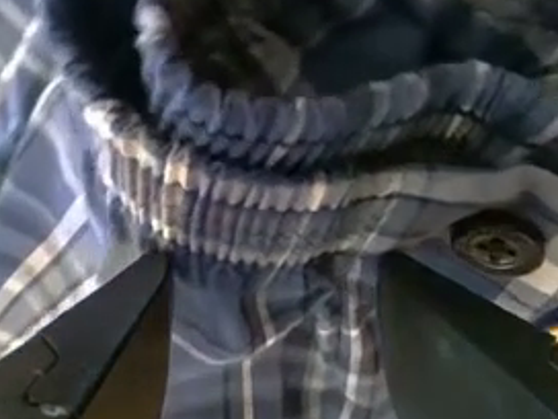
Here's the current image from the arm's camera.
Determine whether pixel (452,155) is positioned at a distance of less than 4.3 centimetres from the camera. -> No
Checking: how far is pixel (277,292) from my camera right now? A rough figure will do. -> About 11 centimetres
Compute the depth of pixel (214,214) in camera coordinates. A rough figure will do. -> About 10 centimetres
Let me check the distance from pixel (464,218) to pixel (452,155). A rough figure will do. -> About 1 centimetre
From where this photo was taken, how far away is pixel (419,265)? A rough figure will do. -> About 10 centimetres
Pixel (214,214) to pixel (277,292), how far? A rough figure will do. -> About 2 centimetres
